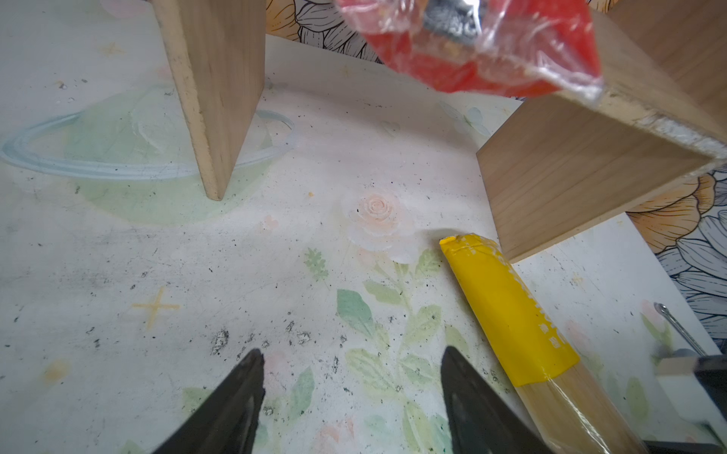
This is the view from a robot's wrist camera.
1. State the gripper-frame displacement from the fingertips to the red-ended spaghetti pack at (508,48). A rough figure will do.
Looks like 5 cm to the right, 10 cm up and 2 cm forward.
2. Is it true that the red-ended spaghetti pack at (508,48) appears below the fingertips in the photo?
No.
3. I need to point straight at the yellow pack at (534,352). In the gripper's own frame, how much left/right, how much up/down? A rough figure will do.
To center the yellow pack at (534,352) on the tool axis, the gripper moves 17 cm to the right and 13 cm down.
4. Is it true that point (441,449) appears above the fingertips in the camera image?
No.
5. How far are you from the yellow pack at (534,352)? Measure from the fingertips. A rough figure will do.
24 cm away.
